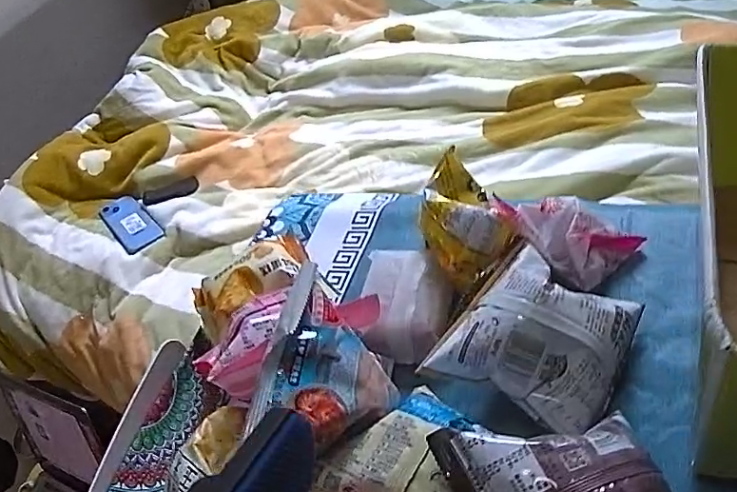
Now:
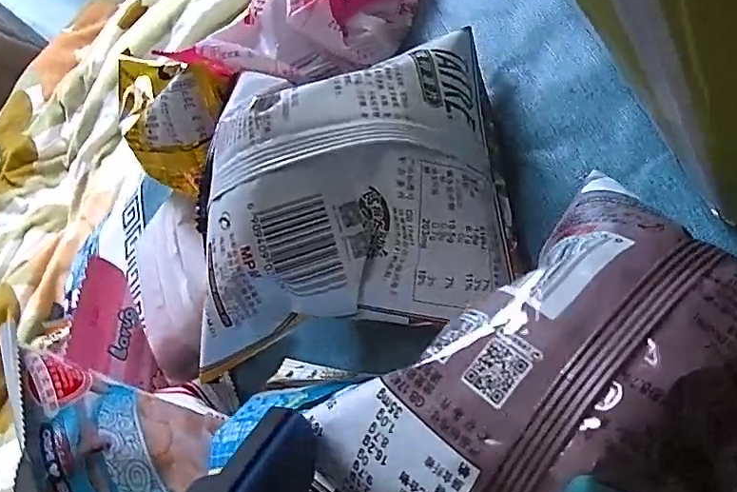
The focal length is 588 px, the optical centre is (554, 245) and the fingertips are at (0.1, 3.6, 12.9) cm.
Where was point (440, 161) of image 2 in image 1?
[599, 366]
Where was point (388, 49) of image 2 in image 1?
[599, 279]
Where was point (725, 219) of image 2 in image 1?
[694, 467]
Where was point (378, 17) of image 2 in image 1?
[603, 259]
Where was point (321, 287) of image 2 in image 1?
[514, 379]
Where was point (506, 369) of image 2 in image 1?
[577, 460]
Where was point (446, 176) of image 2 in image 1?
[598, 373]
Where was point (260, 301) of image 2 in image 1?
[483, 364]
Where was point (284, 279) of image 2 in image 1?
[503, 364]
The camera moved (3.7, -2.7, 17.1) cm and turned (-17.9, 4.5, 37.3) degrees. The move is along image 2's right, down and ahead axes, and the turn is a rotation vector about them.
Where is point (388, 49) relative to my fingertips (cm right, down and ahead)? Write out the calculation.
In image 1: (599, 279)
Lens distortion: too large to triangulate
Depth ≈ 21.9 cm
Right of the camera ≈ -6.6 cm
Down from the camera ≈ -7.9 cm
From the fingertips = (right, down, depth) - fingertips = (-6.6, -7.9, 21.9) - (0.1, 3.6, 12.9) = (-6.7, -11.5, 9.0) cm
Is that point where the fingertips would close? no
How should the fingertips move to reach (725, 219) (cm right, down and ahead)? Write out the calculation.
In image 1: (694, 467)
Lens distortion: too large to triangulate
Depth ≈ 15.9 cm
Right of the camera ≈ 4.8 cm
Down from the camera ≈ -0.7 cm
From the fingertips = (right, down, depth) - fingertips = (4.8, -0.7, 15.9) - (0.1, 3.6, 12.9) = (4.7, -4.3, 3.0) cm
Is that point where the fingertips would close? no
